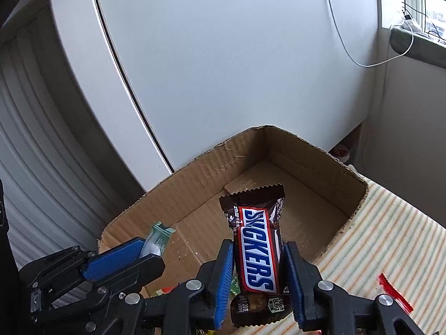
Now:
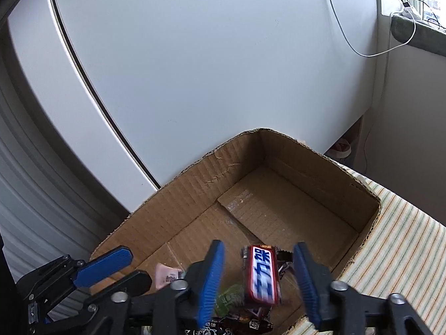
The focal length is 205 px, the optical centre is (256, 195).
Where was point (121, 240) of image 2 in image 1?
[134, 217]
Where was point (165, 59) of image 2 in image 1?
[188, 59]
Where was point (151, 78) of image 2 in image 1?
[175, 74]
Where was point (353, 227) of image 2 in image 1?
[345, 214]
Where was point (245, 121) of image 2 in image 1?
[252, 119]
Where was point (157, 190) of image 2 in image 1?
[171, 173]
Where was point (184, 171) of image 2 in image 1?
[197, 159]
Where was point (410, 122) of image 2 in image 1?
[406, 130]
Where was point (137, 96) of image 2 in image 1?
[162, 88]
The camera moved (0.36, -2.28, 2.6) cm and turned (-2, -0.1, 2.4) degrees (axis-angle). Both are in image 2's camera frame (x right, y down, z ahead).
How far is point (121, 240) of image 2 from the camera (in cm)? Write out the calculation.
Same point in image 1: (134, 217)
Lens distortion: too large to triangulate
Estimated depth ≈ 17.3 cm
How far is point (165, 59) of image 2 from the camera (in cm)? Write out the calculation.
Same point in image 1: (188, 59)
Lens distortion: too large to triangulate
Estimated depth ≈ 12.9 cm
